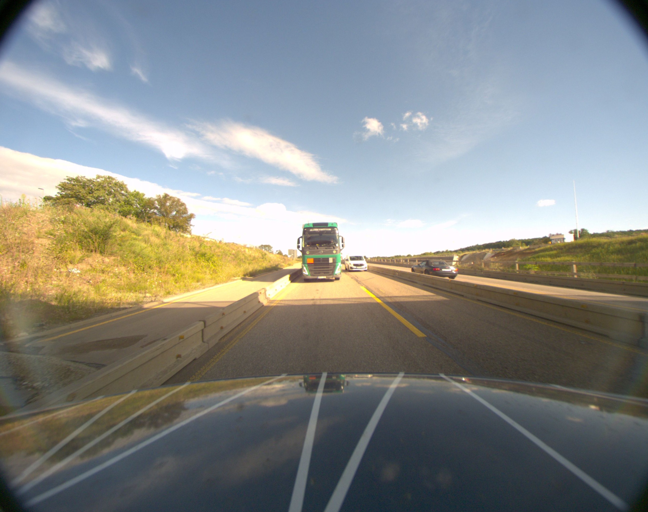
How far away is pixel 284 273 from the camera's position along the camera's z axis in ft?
78.8

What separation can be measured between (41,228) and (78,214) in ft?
8.28

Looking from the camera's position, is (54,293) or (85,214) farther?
(85,214)

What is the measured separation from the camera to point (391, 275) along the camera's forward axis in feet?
54.7

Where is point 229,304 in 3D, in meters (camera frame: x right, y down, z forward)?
(-3.55, 1.69, 8.41)

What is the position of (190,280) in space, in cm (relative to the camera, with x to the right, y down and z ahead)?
(-842, 136, 1417)

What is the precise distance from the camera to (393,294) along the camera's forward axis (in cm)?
940

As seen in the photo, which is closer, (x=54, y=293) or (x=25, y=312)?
(x=25, y=312)

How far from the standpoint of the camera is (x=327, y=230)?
14.6 metres

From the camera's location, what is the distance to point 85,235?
40.4 feet

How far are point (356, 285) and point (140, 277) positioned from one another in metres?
12.1

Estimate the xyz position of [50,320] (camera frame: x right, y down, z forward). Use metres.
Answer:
(-7.43, 1.69, 6.16)

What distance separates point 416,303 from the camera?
7.54 m

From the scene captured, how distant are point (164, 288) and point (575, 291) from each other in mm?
18984

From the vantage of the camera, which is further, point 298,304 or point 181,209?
point 181,209

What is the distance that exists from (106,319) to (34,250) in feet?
26.0

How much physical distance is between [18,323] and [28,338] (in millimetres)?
443

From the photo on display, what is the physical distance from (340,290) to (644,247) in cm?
5302

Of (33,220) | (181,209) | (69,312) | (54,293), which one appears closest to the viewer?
(69,312)

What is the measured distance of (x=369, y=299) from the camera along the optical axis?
8.48 metres

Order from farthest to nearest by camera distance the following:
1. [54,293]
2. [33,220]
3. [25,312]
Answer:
1. [33,220]
2. [54,293]
3. [25,312]

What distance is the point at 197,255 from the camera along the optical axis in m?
20.9

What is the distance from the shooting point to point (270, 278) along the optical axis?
18.7 metres
